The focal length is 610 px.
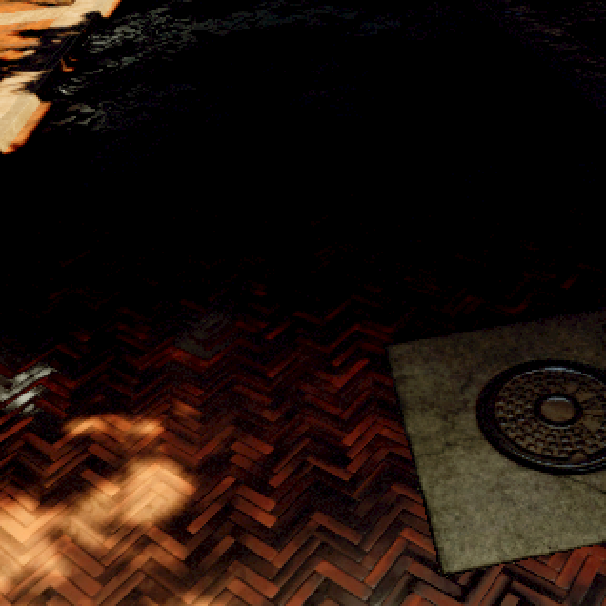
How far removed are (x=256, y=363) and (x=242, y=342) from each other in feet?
1.04

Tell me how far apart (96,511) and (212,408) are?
1.03 meters

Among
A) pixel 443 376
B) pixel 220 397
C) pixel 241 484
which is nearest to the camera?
pixel 241 484

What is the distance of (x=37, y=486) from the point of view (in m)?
4.19

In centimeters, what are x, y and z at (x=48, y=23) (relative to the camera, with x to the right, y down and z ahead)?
(-538, -586, 1592)

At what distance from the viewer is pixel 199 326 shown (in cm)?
540

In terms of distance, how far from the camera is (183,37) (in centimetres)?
1388

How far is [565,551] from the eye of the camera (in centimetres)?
298

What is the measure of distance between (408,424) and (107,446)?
2.09 meters

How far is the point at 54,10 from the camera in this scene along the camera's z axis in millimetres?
16966

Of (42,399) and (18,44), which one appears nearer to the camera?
(42,399)

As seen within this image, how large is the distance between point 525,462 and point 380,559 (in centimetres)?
111

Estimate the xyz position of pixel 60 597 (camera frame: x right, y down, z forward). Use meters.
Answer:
(-1.35, 1.68, 3.43)

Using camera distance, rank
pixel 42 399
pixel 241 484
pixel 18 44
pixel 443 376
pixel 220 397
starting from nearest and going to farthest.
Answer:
pixel 241 484, pixel 443 376, pixel 220 397, pixel 42 399, pixel 18 44

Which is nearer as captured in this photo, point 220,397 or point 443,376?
point 443,376

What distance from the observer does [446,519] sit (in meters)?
3.31

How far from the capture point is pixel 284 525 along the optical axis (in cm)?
352

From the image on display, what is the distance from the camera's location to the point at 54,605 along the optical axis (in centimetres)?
340

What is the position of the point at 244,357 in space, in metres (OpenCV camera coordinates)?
(-0.43, 0.47, 4.94)

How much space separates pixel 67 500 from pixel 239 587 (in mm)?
1421

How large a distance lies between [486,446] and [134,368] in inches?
112

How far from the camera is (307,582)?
10.4 ft
